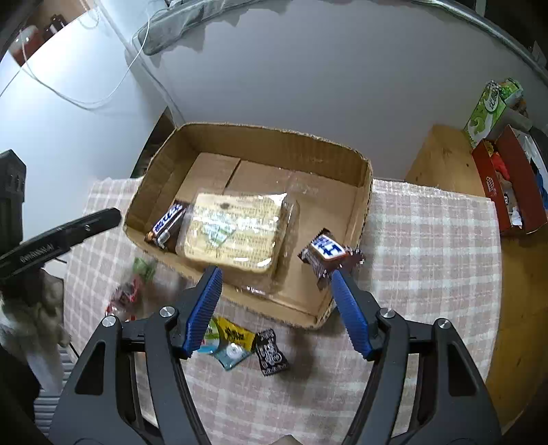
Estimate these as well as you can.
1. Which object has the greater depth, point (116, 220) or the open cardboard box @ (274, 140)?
the open cardboard box @ (274, 140)
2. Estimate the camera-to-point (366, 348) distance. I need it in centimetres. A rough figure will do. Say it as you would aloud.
six centimetres
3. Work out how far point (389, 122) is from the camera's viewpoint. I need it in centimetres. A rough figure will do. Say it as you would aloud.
fifty-nine centimetres
